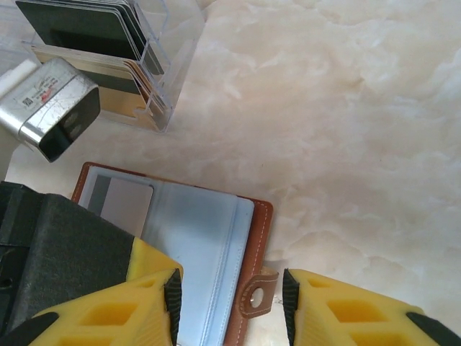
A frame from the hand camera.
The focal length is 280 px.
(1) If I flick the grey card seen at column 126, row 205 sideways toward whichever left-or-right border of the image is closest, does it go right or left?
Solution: left
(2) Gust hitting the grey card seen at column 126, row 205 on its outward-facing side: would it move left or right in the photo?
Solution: right
